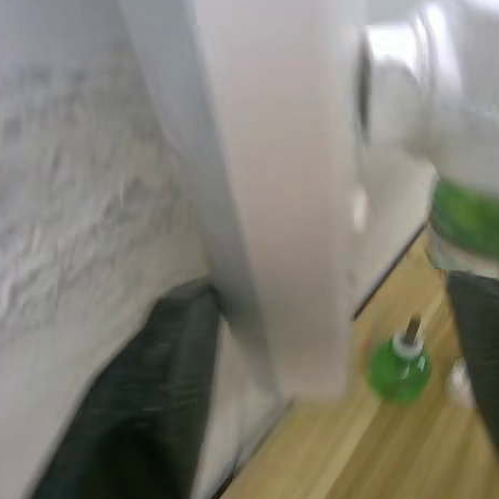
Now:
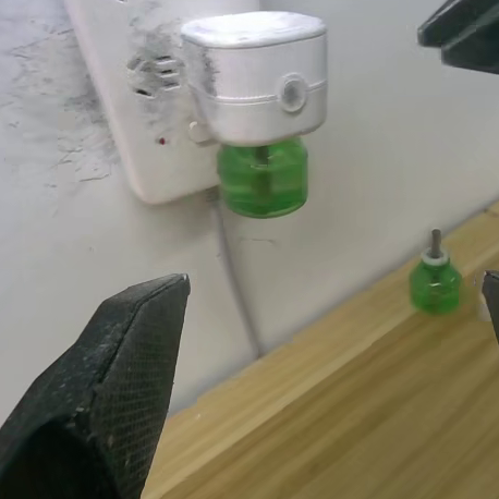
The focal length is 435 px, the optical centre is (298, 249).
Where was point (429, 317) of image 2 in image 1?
[399, 407]
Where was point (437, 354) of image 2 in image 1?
[426, 461]
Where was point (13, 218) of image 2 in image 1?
out of view
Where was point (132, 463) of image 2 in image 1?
on the gripper
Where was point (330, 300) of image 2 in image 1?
[278, 405]
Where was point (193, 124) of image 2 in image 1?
hidden
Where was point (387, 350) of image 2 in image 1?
[369, 468]
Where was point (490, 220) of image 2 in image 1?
[414, 264]
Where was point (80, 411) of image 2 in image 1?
on the gripper
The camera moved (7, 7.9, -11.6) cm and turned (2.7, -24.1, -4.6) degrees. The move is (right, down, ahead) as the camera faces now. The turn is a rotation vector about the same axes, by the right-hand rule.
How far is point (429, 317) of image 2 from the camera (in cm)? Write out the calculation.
In image 1: (399, 407)
Lens distortion: small
Without the rotation = (399, 407) rotated by (-2.7, 24.1, 4.6) degrees = (614, 486)
Shift in x = 614 - 429 = 185 px
Pixels from centre = 614 - 298 = 316 px
Depth = (focal length · move right - pixels from centre · move ahead) / shift = (435 · 7 - 316 · (-11.6)) / 185 = (3045 - (-3665.6)) / 185 = 6710.6 / 185 = 36.3 cm
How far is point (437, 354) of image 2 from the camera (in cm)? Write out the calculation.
In image 1: (426, 461)
Lens distortion: small
Without the rotation = (426, 461) rotated by (-2.7, 24.1, 4.6) degrees = (651, 567)
Shift in x = 651 - 437 = 214 px
Pixels from centre = 651 - 298 = 353 px
Depth = (focal length · move right - pixels from centre · move ahead) / shift = (435 · 7 - 353 · (-11.6)) / 214 = (3045 - (-4094.8)) / 214 = 7139.8 / 214 = 33.4 cm
